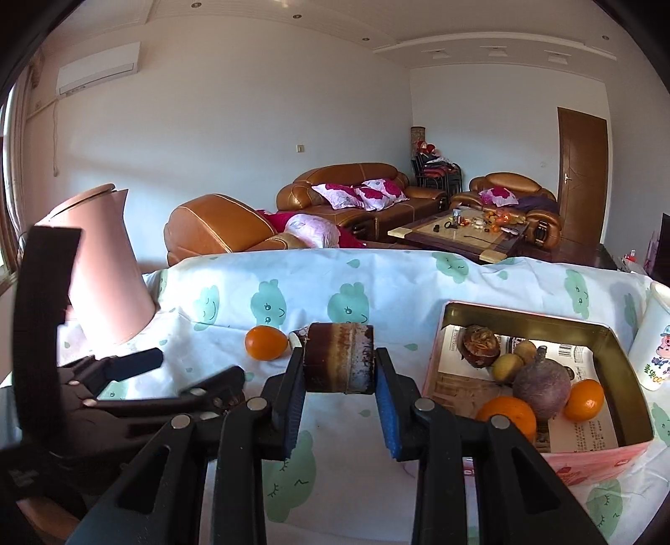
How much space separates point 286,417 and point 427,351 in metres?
0.195

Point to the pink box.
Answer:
(603, 459)

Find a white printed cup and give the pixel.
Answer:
(655, 341)

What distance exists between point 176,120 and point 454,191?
3.856 meters

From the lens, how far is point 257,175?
230.2 centimetres

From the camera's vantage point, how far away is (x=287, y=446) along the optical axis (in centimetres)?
6.4

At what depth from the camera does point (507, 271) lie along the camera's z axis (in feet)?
0.794

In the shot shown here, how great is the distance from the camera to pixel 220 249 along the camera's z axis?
1.038 metres

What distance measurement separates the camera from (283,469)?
13.9 cm

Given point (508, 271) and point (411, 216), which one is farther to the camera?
point (411, 216)

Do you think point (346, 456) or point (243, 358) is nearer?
point (346, 456)

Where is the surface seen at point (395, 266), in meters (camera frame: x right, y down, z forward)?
(0.062, -0.024, 0.272)

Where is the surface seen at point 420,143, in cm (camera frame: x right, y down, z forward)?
(137.5, -240.3, 361.4)

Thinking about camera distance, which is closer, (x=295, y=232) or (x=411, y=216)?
(x=295, y=232)

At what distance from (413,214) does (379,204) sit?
432 mm

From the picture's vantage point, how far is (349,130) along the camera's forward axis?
9.614 feet

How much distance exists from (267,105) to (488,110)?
3341 millimetres

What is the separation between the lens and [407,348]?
241mm

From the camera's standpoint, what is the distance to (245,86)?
5.998ft
